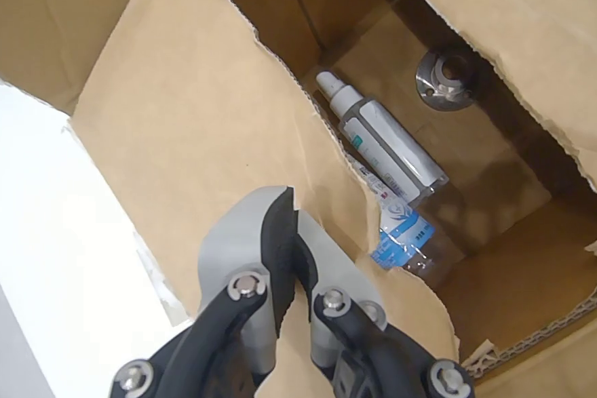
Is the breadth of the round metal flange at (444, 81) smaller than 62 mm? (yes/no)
yes
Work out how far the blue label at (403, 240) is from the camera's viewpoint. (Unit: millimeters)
226 mm
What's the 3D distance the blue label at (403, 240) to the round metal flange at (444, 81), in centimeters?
14.4 cm
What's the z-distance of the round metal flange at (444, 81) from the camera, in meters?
0.267 m
